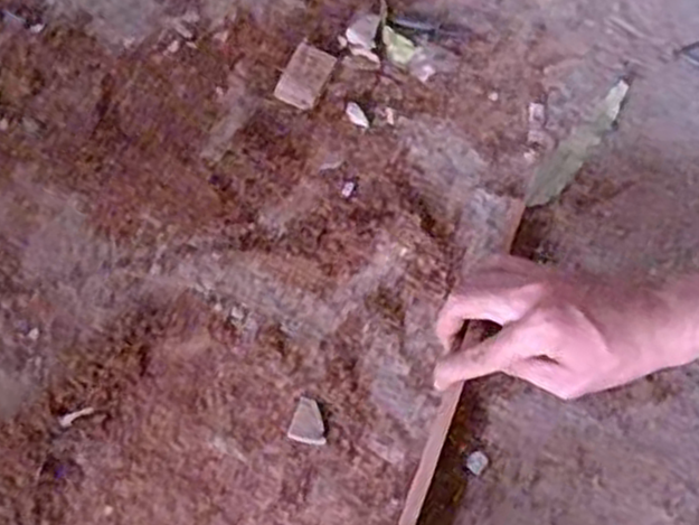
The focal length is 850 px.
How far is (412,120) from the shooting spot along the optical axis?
62.4 cm

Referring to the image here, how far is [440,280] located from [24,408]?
0.931 feet

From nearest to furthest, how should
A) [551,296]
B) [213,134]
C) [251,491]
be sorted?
[551,296] < [251,491] < [213,134]

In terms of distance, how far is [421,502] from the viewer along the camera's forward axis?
0.539 metres

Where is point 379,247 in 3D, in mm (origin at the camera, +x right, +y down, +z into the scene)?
(21, -10, 593)

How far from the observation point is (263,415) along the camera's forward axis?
1.854 feet

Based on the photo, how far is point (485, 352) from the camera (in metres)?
0.510

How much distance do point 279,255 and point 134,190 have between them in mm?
115

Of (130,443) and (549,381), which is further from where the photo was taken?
(130,443)

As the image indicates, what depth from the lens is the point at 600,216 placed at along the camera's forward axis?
0.589 metres

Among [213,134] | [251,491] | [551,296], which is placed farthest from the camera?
[213,134]

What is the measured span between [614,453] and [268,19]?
0.406 metres

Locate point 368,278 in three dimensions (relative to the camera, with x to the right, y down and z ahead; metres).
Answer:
(0.013, 0.011, 0.590)

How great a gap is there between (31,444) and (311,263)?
0.696ft

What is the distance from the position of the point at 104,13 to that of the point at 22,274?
0.214m

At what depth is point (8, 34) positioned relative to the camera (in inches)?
26.22

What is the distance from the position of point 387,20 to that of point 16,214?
305 millimetres

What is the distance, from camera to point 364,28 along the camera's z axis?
644mm

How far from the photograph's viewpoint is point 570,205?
1.948 ft

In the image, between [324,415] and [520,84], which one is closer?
[324,415]

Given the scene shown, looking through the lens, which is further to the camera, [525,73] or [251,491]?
[525,73]

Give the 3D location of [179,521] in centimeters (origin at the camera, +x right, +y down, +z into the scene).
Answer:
(-10.6, 16.3, 55.0)

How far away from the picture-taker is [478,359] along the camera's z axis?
513 millimetres
